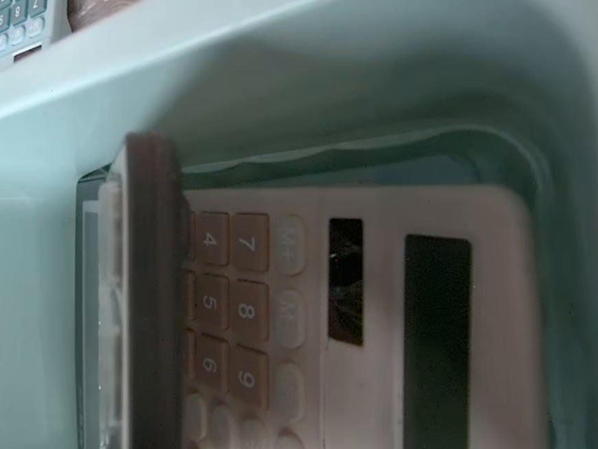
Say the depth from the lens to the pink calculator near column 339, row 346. approx. 5.8 in
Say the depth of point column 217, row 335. approx. 6.6 in
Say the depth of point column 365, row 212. approx. 5.6 in
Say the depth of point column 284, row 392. approx. 6.2 in
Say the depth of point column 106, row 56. approx. 3.4 in
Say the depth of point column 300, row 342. approx. 6.0 in
